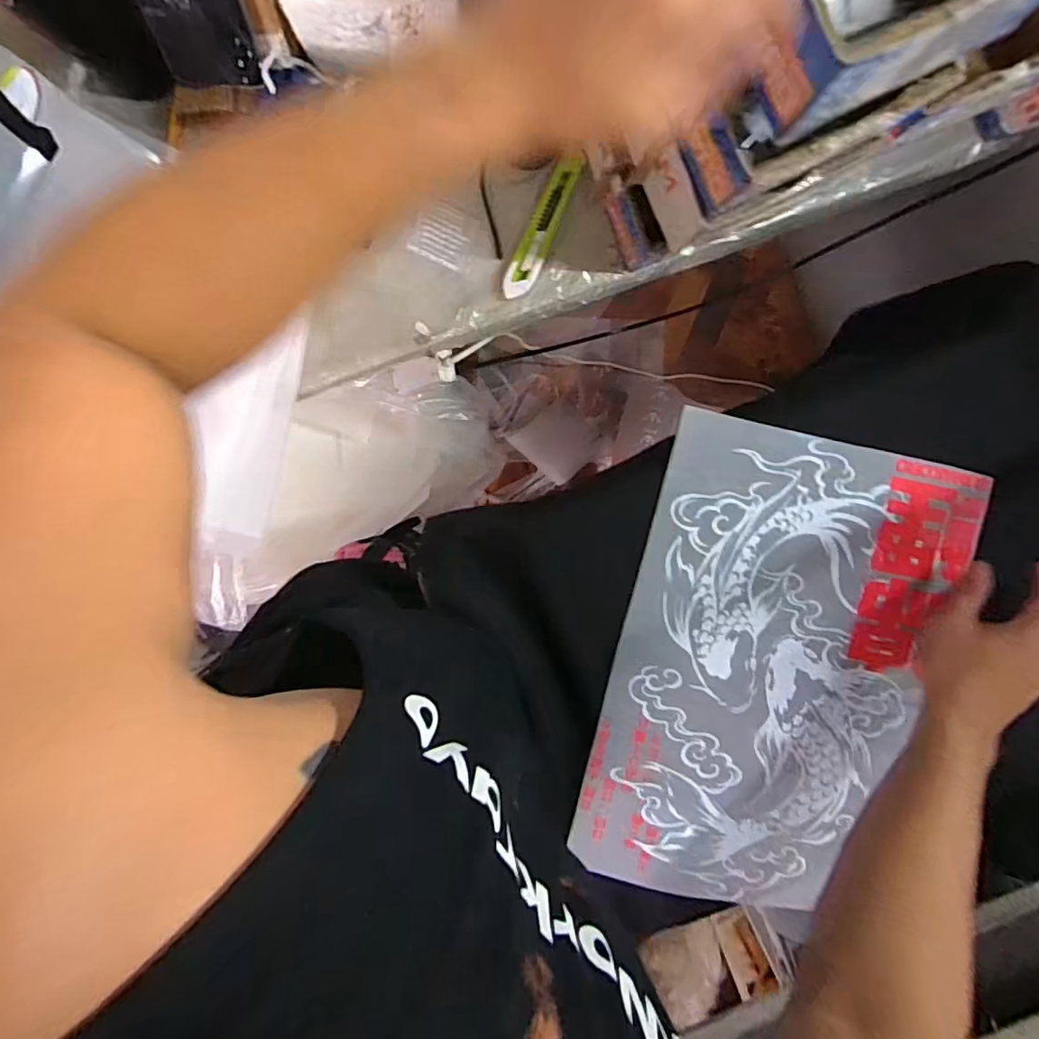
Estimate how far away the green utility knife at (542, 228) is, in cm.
55.9
